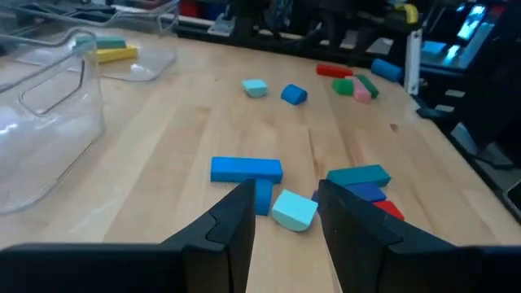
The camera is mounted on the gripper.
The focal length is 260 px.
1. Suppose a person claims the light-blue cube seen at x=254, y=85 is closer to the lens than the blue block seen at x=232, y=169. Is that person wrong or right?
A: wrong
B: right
A: wrong
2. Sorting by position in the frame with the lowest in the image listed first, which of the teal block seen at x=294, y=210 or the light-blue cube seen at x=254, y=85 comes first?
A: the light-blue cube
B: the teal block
B: the teal block
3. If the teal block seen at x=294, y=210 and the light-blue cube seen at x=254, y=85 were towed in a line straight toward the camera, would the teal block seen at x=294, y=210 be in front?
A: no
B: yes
B: yes
